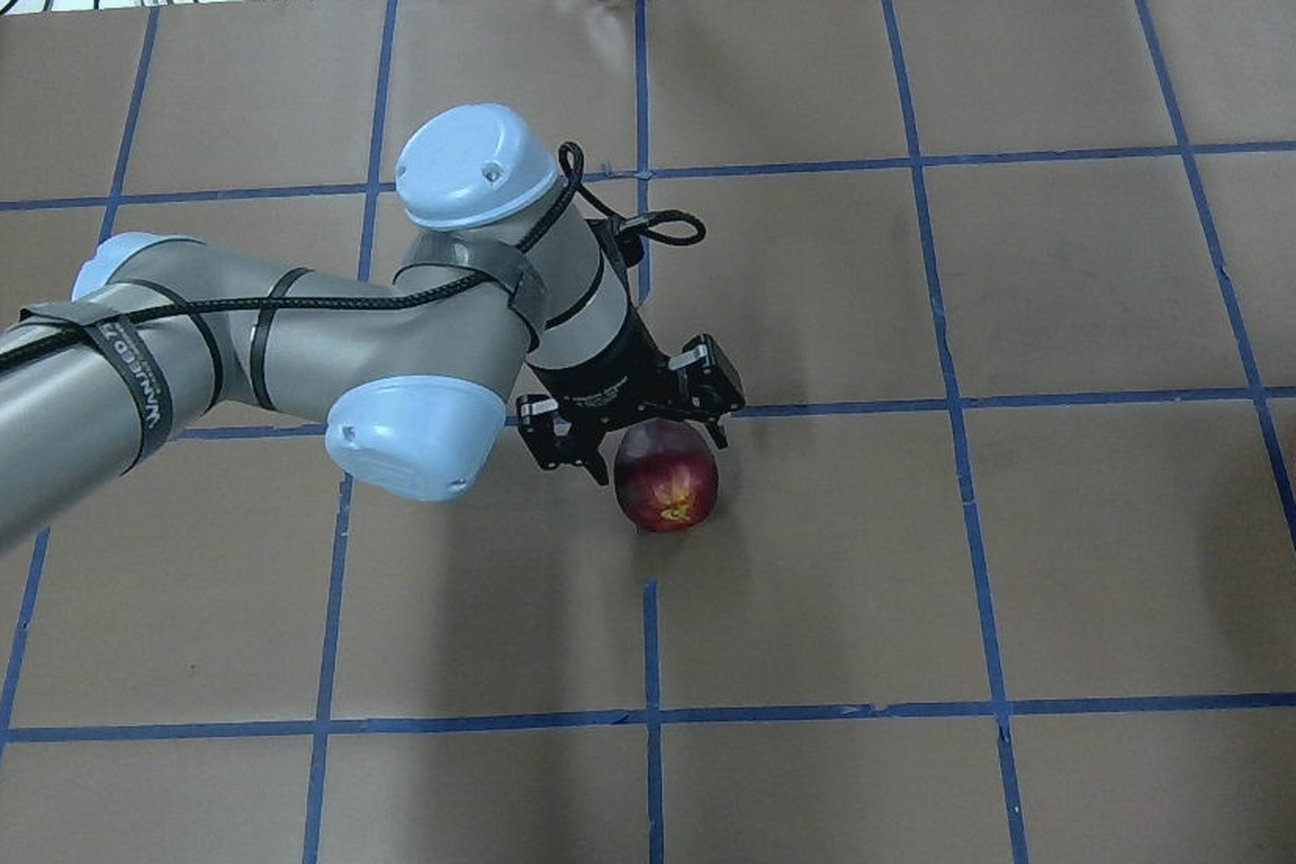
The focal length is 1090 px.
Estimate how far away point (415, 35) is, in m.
1.066
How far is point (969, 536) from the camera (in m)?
0.830
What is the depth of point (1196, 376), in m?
0.869
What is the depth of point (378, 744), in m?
0.788
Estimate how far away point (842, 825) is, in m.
0.747
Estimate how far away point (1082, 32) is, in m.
1.026
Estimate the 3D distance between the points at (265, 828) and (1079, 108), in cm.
90.1
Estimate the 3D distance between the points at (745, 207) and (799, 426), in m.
0.214
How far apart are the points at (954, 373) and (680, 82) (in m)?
0.381
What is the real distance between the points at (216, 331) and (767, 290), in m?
0.525
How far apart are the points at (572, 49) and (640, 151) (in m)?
0.139
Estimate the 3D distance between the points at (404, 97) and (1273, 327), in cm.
78.3
